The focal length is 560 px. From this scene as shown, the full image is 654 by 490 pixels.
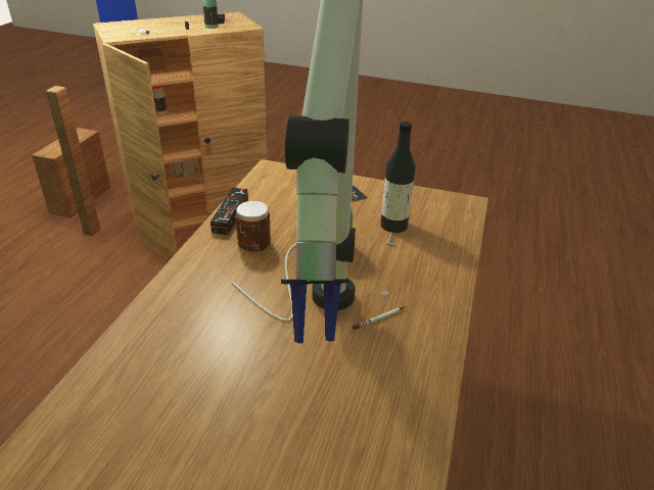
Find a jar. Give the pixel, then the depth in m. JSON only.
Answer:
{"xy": [252, 226], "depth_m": 1.399}

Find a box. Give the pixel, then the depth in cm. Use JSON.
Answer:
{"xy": [228, 211], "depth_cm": 153.5}

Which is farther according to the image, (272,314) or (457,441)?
(457,441)

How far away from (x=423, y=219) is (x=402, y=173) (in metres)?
0.215

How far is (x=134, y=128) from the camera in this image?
7.470ft

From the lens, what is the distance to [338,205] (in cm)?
111.7

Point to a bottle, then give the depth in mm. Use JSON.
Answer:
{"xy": [399, 184], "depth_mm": 1455}

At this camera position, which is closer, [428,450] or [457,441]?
[428,450]

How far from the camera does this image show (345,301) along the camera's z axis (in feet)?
4.153

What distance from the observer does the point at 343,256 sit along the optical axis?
1.197 m

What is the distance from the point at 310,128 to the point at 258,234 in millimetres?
692

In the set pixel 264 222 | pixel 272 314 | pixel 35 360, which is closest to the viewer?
pixel 272 314

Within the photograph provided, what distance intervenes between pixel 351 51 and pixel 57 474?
2.690 ft

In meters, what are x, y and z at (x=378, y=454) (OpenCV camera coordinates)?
(0.089, 0.364, 0.977)

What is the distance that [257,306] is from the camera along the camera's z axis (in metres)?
1.280

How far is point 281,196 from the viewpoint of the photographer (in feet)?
5.526

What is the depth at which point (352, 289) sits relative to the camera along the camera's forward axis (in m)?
1.285

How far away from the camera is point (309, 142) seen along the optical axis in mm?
750

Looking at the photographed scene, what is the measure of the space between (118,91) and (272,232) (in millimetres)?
1153

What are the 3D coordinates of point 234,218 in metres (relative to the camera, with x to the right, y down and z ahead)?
(-0.254, -0.071, 1.548)
